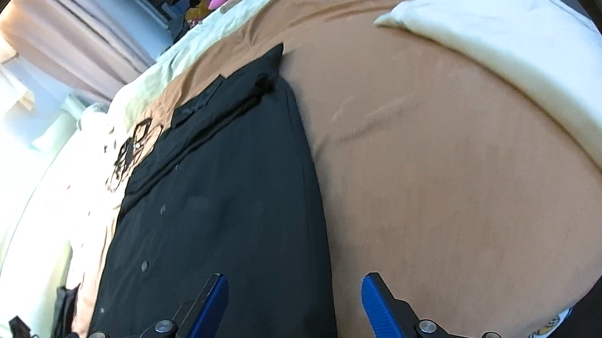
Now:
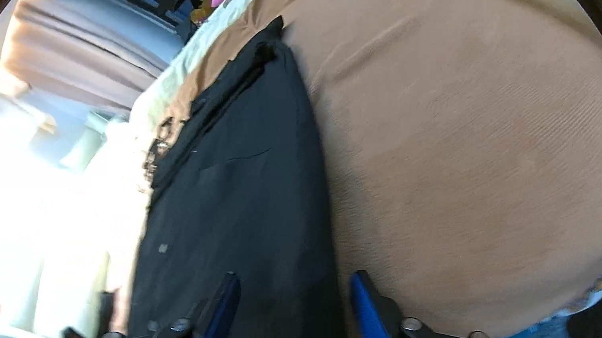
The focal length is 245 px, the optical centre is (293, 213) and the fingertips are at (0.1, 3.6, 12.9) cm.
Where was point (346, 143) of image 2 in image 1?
[347, 211]
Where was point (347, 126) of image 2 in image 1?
[348, 194]
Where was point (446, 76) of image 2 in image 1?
[452, 163]
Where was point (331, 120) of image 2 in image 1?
[332, 184]
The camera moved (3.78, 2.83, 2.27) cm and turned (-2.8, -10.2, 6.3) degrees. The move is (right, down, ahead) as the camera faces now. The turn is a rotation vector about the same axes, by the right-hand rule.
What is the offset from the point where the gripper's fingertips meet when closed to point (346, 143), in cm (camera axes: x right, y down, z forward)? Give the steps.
Match in image 1: (347, 211)
Lens distortion: small
Corrected for the turn = (347, 211) rotated by (2.8, 10.2, -6.3) degrees = (394, 190)
Disparity in x = 394 − 346 = 48 px
Pixels from centre = 394 − 293 = 101 px
Depth = (focal length × move right − pixels from centre × move ahead) ÷ disparity = (245 × 3.78 − 101 × 2.27) ÷ 48 = (926.1 − 229.27) ÷ 48 = 696.83 ÷ 48 = 14.5 cm
Right of the camera ≈ 3.3 cm
Down from the camera ≈ -4.3 cm
Offset = (right, down, depth) − fingertips = (3.3, -4.3, 14.5) − (0.1, 3.6, 12.9) = (3.2, -7.9, 1.6) cm
Between the fingers? no
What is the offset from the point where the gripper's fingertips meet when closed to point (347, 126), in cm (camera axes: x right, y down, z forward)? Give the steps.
Match in image 1: (348, 194)
Lens distortion: small
Corrected for the turn = (348, 194) rotated by (2.8, 10.2, -6.3) degrees = (393, 172)
Disparity in x = 393 − 347 = 46 px
Pixels from centre = 393 − 293 = 100 px
Depth = (focal length × move right − pixels from centre × move ahead) ÷ disparity = (245 × 3.78 − 100 × 2.27) ÷ 46 = (926.1 − 227) ÷ 46 = 699.1 ÷ 46 = 15.2 cm
Right of the camera ≈ 3.6 cm
Down from the camera ≈ -5.8 cm
Offset = (right, down, depth) − fingertips = (3.6, -5.8, 15.2) − (0.1, 3.6, 12.9) = (3.5, -9.4, 2.3) cm
Between the fingers? no
